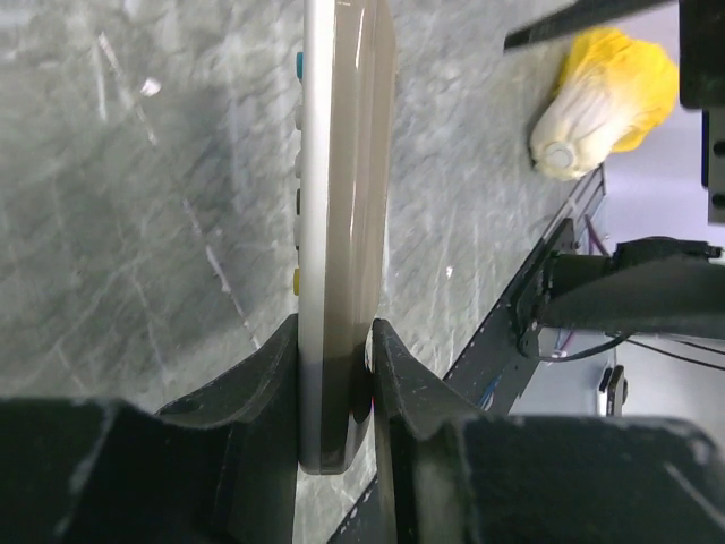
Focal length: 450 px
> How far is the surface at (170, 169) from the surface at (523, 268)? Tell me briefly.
Around 15.2 inches, point to point.
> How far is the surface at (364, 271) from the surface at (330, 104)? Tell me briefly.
Around 1.5 inches, point to point.
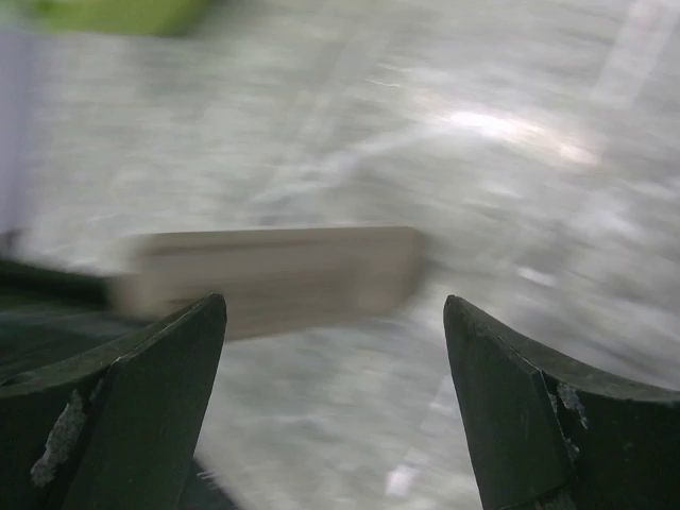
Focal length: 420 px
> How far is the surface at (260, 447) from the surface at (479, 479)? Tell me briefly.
Around 8.9 inches, point to point.
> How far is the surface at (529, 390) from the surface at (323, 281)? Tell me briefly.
Around 4.4 inches, point to point.
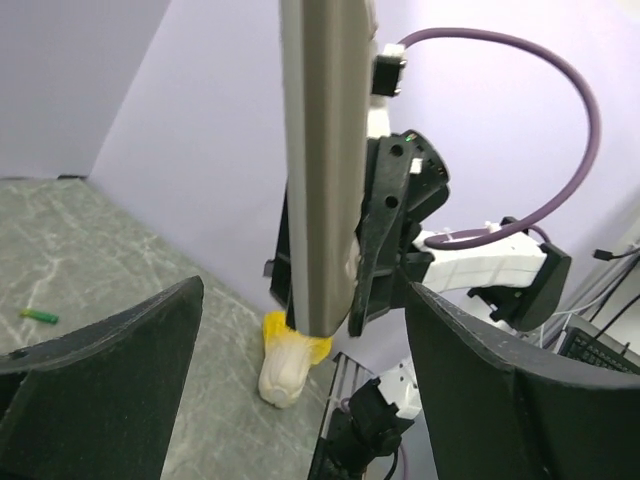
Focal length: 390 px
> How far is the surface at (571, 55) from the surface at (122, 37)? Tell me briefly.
Around 32.1 inches, point to point.
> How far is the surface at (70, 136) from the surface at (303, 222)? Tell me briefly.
Around 33.9 inches, point to point.
